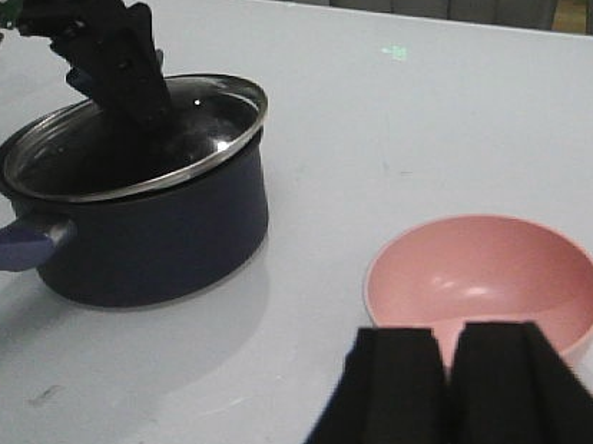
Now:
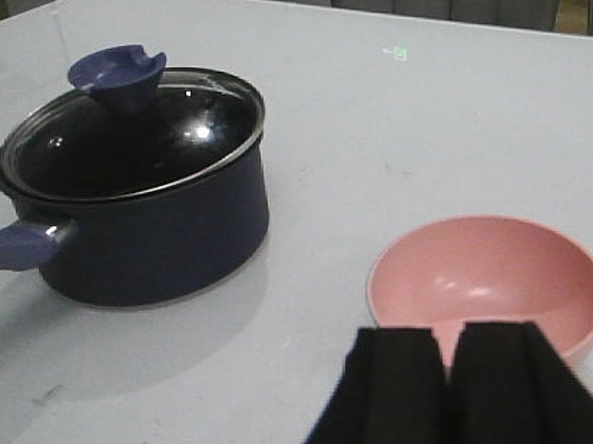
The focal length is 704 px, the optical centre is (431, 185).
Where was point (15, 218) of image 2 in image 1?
[13, 218]
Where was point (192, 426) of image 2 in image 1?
[190, 426]
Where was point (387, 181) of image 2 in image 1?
[385, 180]
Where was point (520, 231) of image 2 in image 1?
[518, 230]
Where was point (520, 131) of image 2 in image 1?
[519, 130]
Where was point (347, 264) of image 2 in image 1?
[345, 263]
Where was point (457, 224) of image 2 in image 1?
[455, 223]
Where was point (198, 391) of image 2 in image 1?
[196, 391]
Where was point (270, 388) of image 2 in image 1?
[267, 388]
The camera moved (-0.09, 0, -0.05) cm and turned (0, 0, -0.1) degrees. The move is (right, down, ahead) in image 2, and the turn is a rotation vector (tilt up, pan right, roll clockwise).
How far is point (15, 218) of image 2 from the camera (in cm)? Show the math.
In image 1: (13, 218)
Lens distortion: small
Without the rotation = (13, 218) rotated by (0, 0, 0.1) degrees = (13, 217)
Disparity in x = 13 - 15 = -2 px, too small to triangulate
Depth ≈ 55.7 cm
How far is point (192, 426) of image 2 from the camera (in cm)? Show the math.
In image 1: (190, 426)
Lens distortion: small
Without the rotation = (190, 426) rotated by (0, 0, 0.1) degrees = (190, 426)
Disparity in x = 190 - 192 = -2 px, too small to triangulate
Depth ≈ 38.2 cm
